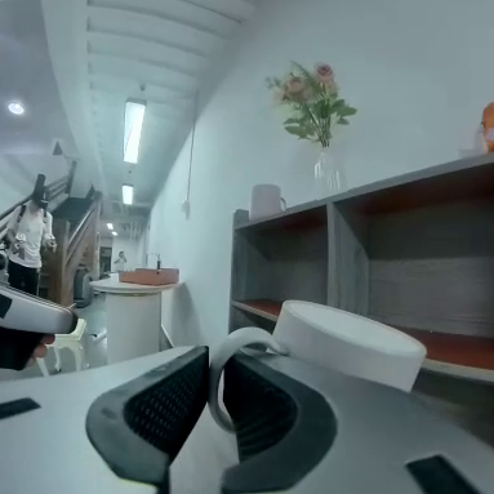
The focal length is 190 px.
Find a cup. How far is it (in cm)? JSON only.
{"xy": [267, 203], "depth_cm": 47.9}
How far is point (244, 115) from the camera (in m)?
0.827
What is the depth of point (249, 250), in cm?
57.9
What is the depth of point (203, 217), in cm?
123.1
